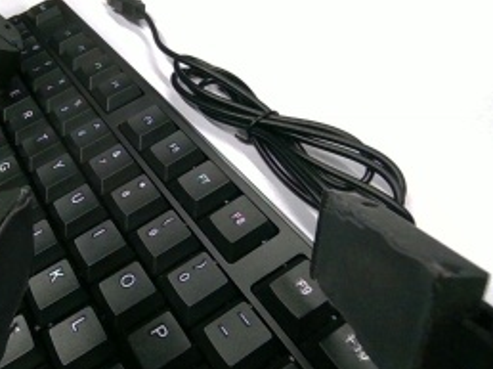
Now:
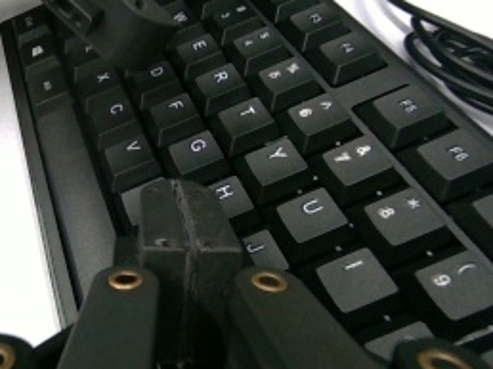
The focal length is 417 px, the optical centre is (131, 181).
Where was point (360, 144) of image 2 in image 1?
[115, 149]
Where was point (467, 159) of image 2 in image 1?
[178, 151]
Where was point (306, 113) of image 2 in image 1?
[83, 133]
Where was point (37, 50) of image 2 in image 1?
out of view
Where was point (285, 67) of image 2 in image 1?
[73, 103]
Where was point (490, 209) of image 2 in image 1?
[187, 180]
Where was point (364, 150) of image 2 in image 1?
[117, 153]
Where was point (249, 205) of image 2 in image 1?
[36, 204]
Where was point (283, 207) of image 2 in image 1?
[58, 201]
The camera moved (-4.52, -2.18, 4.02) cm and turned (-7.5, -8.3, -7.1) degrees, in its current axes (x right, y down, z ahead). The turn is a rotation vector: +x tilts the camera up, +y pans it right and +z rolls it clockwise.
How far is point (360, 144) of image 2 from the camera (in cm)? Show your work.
Match in image 1: (115, 149)
Lens distortion: small
Without the rotation = (115, 149) rotated by (7.5, 8.3, 7.1) degrees = (183, 95)
Disparity in x = 183 - 360 = -177 px
Pixels from centre = 183 - 131 = 52 px
Depth = (focal length × move right - pixels from centre × move ahead) / disparity = (417 × (-4.52) - 52 × 4.02) / (-177) = (-1884.84 - 209.04) / (-177) = -2093.88 / (-177) = 11.8 cm
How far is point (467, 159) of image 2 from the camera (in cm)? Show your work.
Match in image 1: (178, 151)
Lens distortion: small
Without the rotation = (178, 151) rotated by (7.5, 8.3, 7.1) degrees = (249, 104)
Disparity in x = 249 - 467 = -218 px
Pixels from centre = 249 - 131 = 118 px
Depth = (focal length × move right - pixels from centre × move ahead) / disparity = (417 × (-4.52) - 118 × 4.02) / (-218) = (-1884.84 - 474.36) / (-218) = -2359.2 / (-218) = 10.8 cm
